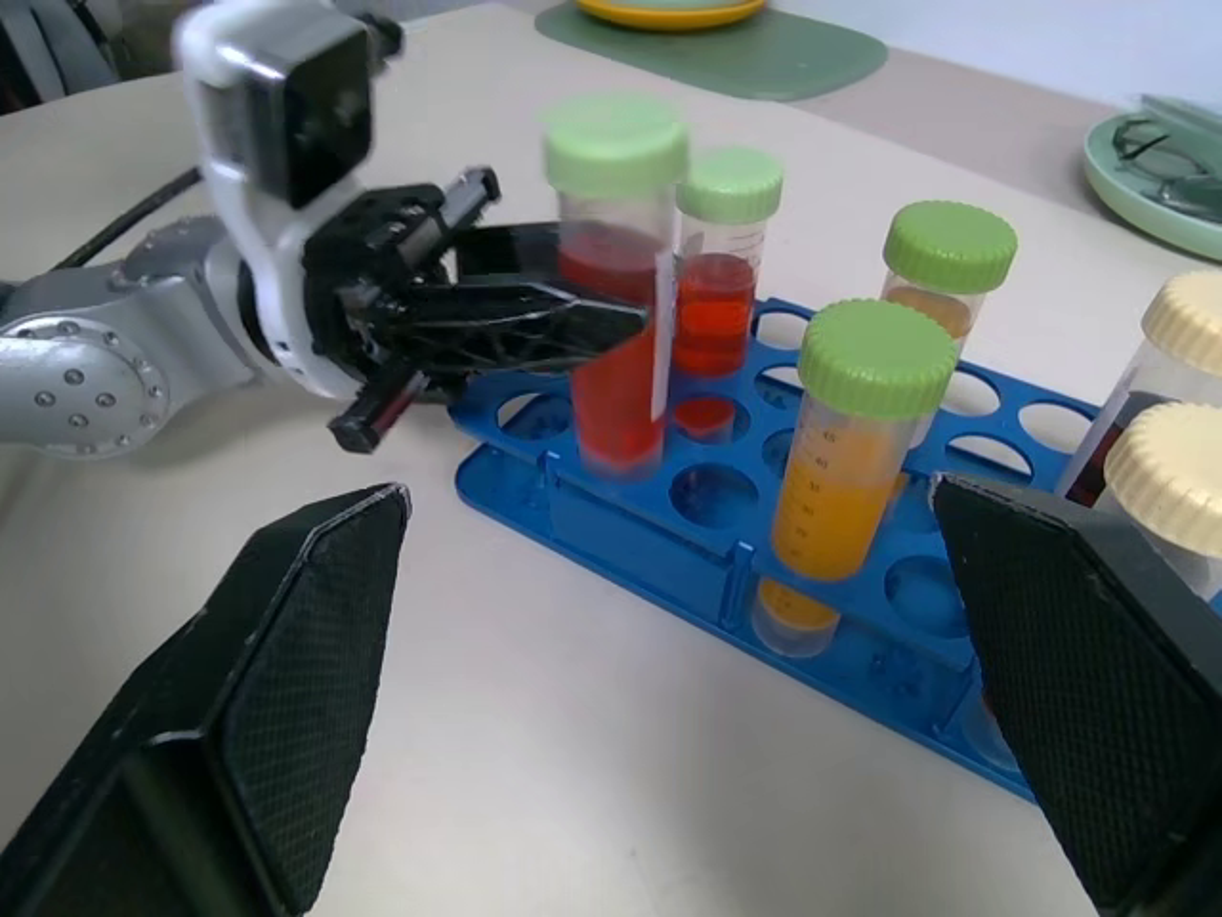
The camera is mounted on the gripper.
<question>Does the width of the green cap @ [948, 247] exceed 8cm? (Y/N)</question>
<answer>N.</answer>
<question>Is the green cap @ [948, 247] nearer the camera than the pale yellow cap @ [1165, 467], or is it the reverse?</question>
<answer>The pale yellow cap.</answer>
<question>how far the pale yellow cap @ [1165, 467] from the green cap @ [948, 247]
Round it.</question>
<answer>9cm.</answer>
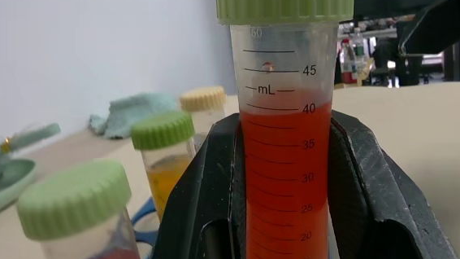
<question>Is the pale yellow cap @ [205, 98] nearer the camera than the green cap @ [60, 207], or is it the reverse?</question>
<answer>The green cap.</answer>
<question>how far the green cap @ [60, 207] from the pale yellow cap @ [205, 98]
Round it.</question>
<answer>14cm.</answer>
